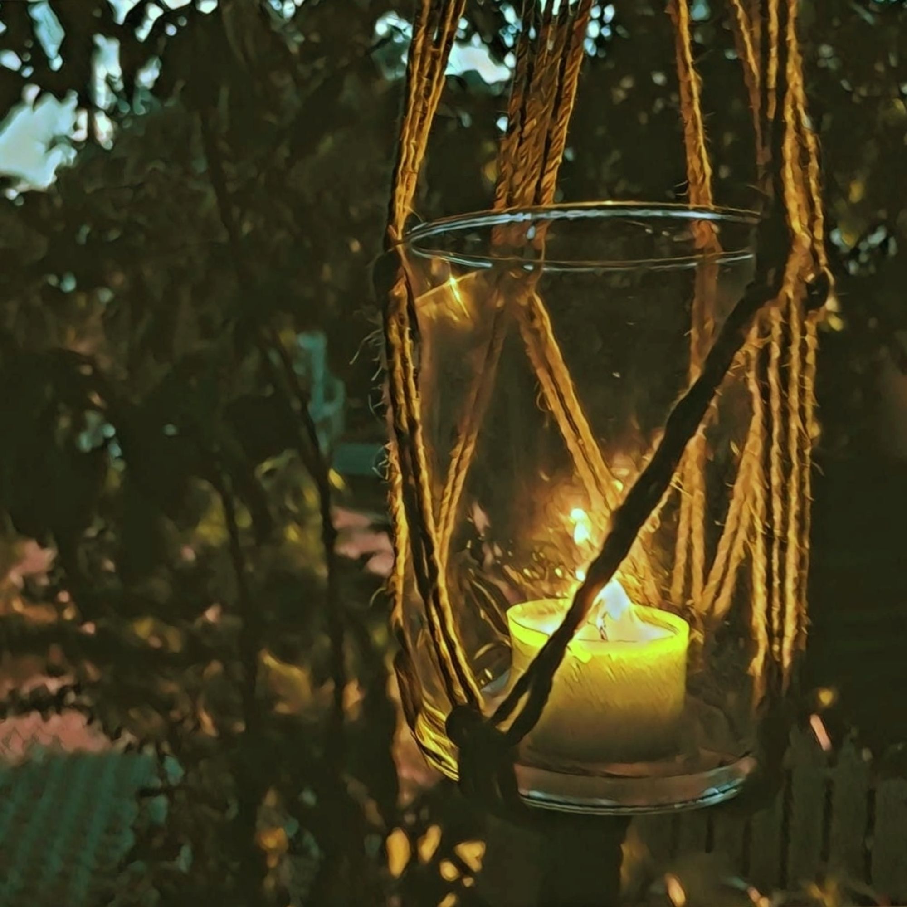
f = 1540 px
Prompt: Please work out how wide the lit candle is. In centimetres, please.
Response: ~5.2 cm

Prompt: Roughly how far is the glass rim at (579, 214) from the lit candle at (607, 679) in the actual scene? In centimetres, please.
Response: ~12.9 cm

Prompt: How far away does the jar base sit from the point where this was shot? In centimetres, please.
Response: ~41.9 cm

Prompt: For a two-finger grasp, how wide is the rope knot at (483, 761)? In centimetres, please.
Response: ~1.5 cm

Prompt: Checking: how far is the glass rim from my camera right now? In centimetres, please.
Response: ~43.1 cm

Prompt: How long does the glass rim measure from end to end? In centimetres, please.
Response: ~10.0 cm

